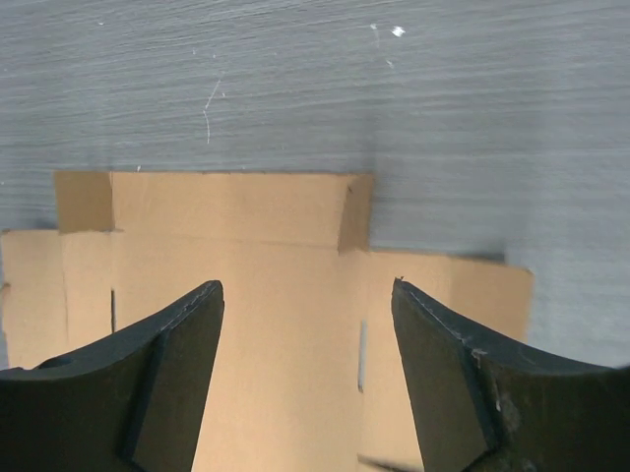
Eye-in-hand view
[request] How far does the hand have to reach forward to get level with the box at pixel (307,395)? (Unit: cm) Return JSON.
[reply] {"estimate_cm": 3.0}
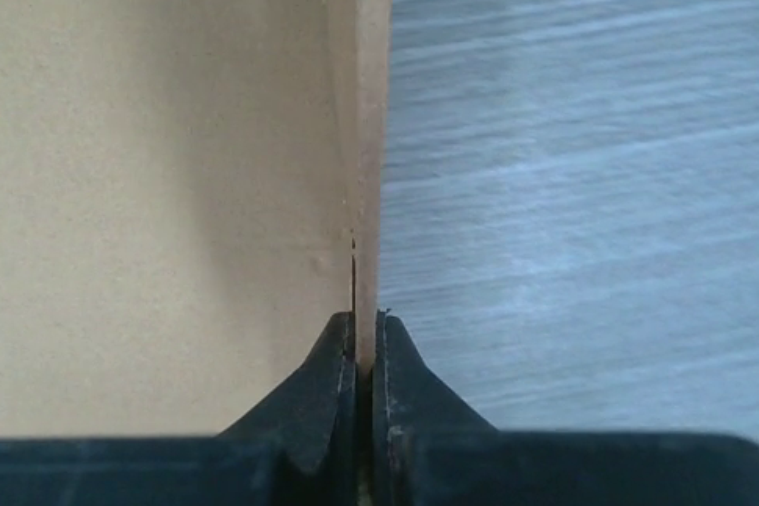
[request] How far does the hand have to reach forward to get level with the box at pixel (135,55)? (Unit: cm) Return JSON.
[reply] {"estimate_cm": 4.8}
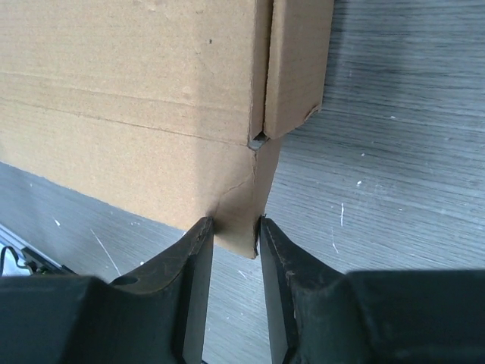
[request] How far does the hand have to reach forward to get level with the box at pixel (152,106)? (Unit: cm) Return JSON.
[reply] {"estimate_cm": 3.1}
